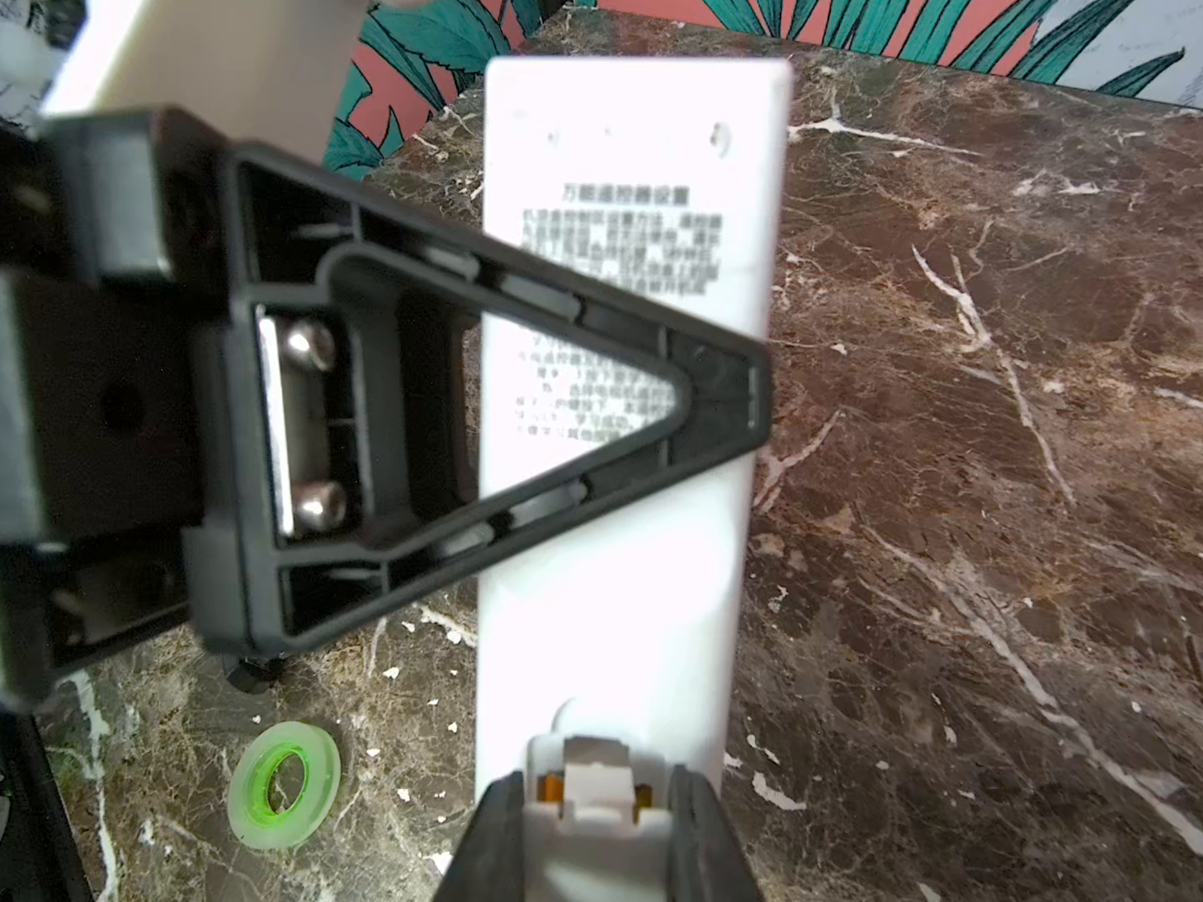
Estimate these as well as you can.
For horizontal centring in the photo, must the green tape roll travel left or right?
Options: right | left

right

if the fingers only open to 0.07m, is the green tape roll narrow enough for them?
Options: Yes | No

Yes

Looking at this image, is the green tape roll placed to the right or the left of the batteries?
Options: left | right

left

With the batteries as the destination, does the green tape roll travel closer to the camera or farther from the camera?
Options: farther | closer

closer

